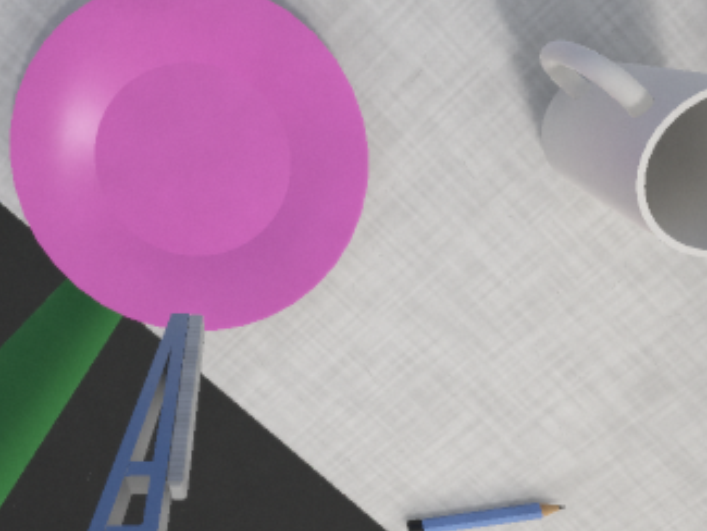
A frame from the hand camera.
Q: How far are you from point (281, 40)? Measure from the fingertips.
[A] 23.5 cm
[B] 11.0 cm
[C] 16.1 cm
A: [A] 23.5 cm
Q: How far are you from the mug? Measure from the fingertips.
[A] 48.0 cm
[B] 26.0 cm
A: [B] 26.0 cm
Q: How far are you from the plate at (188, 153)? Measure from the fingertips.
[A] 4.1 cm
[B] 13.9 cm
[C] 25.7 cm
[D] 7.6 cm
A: [C] 25.7 cm
